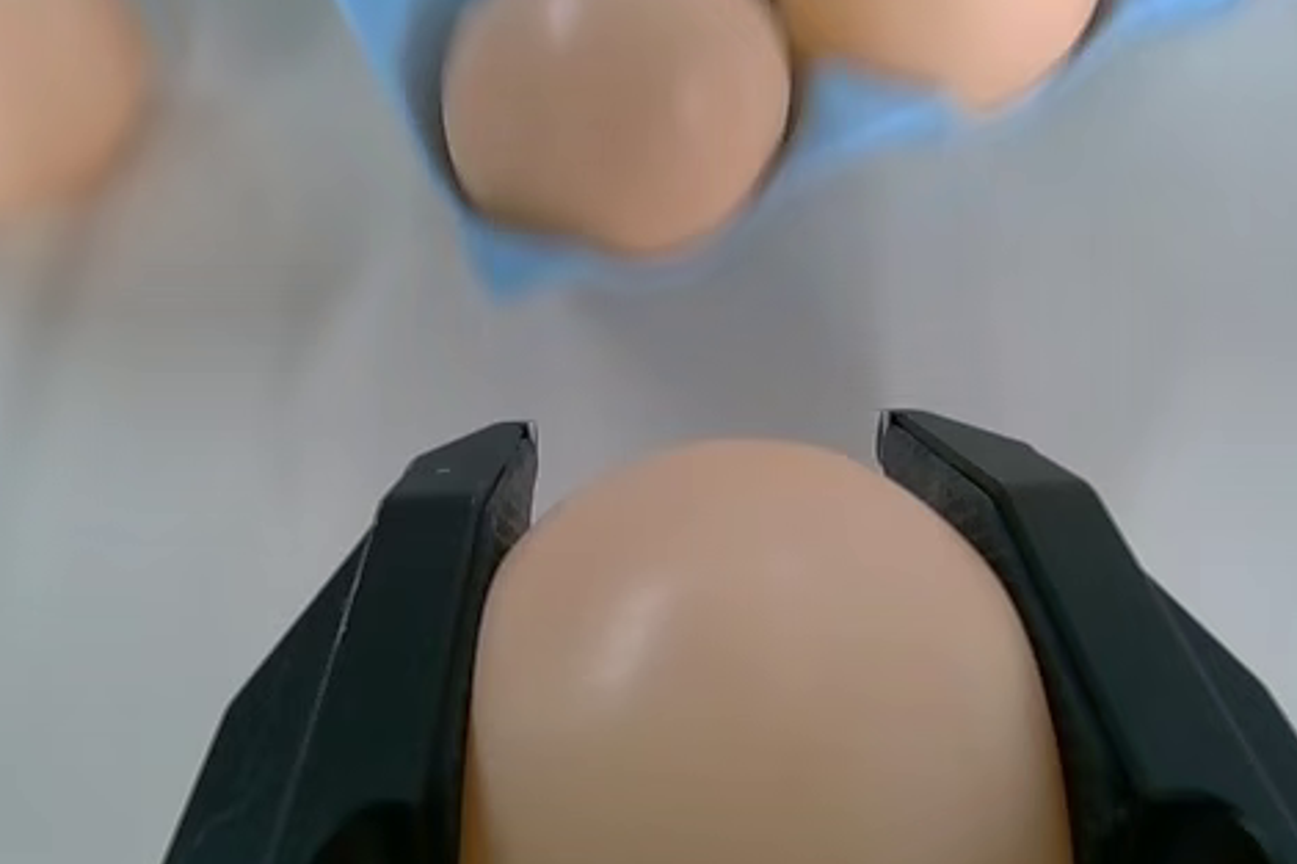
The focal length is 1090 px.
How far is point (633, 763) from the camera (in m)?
0.060
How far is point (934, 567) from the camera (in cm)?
6.8
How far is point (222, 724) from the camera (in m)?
0.061
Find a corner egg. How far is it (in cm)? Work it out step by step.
Position in the image: (619, 78)
Opposite edges: (454, 40), (785, 126)
Size in the image = sqrt((785 - 454)^2 + (126 - 40)^2) = 342 px
Actual size: about 3.8 cm
Distance = focal length * actual size / size in the image = 1090 * 3.8 / 342 = 12.1 cm
